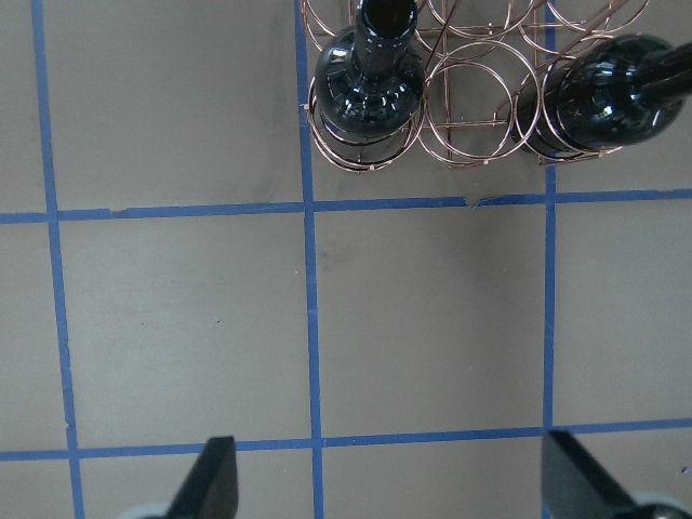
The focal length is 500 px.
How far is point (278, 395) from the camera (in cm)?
50.3
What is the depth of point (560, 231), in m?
0.49
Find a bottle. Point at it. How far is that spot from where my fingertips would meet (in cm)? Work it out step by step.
Where the fingertips would meet: at (386, 444), depth ≈ 16.0 cm
Bottle: at (369, 70), depth ≈ 27.6 cm
Forward = object depth - fingertip depth = 27.6 - 16.0 = 11.6 cm
Right of the fingertips ≈ -0.2 cm
Down from the fingertips ≈ -16.3 cm
Straight-line distance = sqrt(forward^2 + right^2 + down^2) = sqrt(11.6^2 + (-0.2)^2 + (-16.3)^2) = 20.0 cm
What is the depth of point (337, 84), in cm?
31.0
